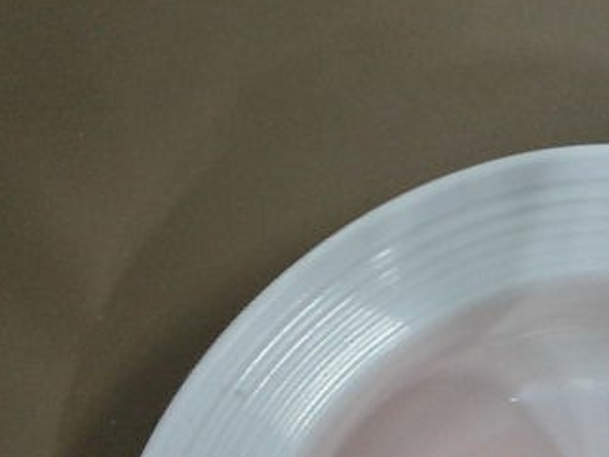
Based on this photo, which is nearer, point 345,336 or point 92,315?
point 345,336

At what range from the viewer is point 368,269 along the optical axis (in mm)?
182

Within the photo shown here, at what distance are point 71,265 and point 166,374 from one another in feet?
0.110

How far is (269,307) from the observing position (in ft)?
0.590

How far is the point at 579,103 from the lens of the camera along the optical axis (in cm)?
21.5

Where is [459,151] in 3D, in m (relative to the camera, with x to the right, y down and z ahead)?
(0.038, -0.019, 0.214)

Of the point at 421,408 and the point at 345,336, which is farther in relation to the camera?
the point at 421,408

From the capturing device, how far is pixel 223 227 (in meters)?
0.213

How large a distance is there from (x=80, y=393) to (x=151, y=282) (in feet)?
0.098

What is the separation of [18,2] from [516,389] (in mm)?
146

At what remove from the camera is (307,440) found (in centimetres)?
19.0

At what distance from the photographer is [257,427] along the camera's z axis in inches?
7.30

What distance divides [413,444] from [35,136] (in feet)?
0.368

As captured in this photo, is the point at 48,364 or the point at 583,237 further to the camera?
the point at 48,364

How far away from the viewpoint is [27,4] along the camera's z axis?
203 millimetres

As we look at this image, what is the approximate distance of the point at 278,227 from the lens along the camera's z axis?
0.213m

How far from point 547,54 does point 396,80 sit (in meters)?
0.039

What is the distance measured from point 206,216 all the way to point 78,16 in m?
0.053

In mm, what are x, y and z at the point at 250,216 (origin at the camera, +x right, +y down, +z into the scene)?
(-13, -3, 213)

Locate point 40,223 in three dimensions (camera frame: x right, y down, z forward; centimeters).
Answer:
(-5.9, -0.1, 21.0)

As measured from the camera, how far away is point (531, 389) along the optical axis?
214mm
